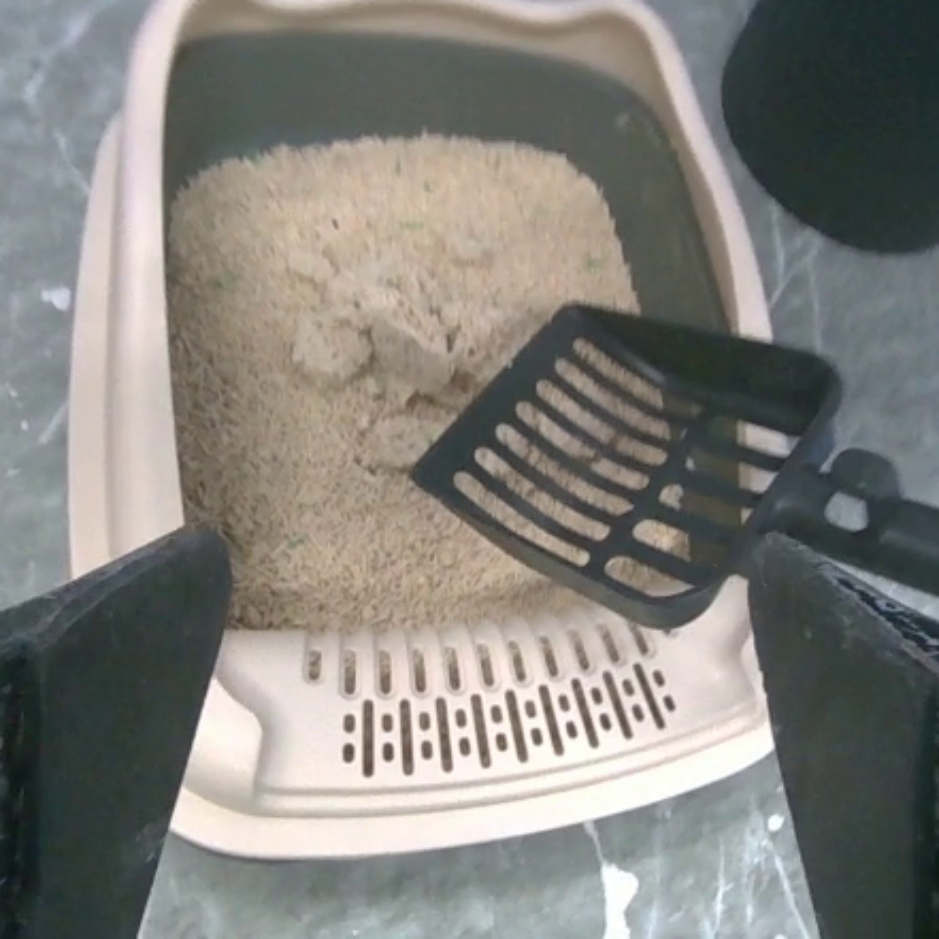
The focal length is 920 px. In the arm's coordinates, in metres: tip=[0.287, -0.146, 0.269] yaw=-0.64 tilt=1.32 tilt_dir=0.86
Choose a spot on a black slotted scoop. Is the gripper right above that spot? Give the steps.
Black slotted scoop: at (629, 458)
Going straight down, the gripper lands at: (356, 699)
Gap right in the picture ≈ 0.075 m
Gap up in the picture ≈ 0.071 m
Picture right, in the arm's axes = (cos(yaw), sin(yaw)) = (cos(-0.64), sin(-0.64)) = (0.802, -0.597)
Picture up, in the arm's axes = (-sin(yaw), cos(yaw)) = (0.597, 0.802)
Move = gap right · picture right + gap up · picture up = 0.075 · (0.802, -0.597) + 0.071 · (0.597, 0.802) = (0.103, 0.012) m
Goal = tip + move = (0.287, -0.146) + (0.103, 0.012) = (0.390, -0.134) m
Distance to move = √(0.103² + 0.012²) = 0.104 m
Lined up (within 0.02 m)? 0.104 ≥ 0.02, so no
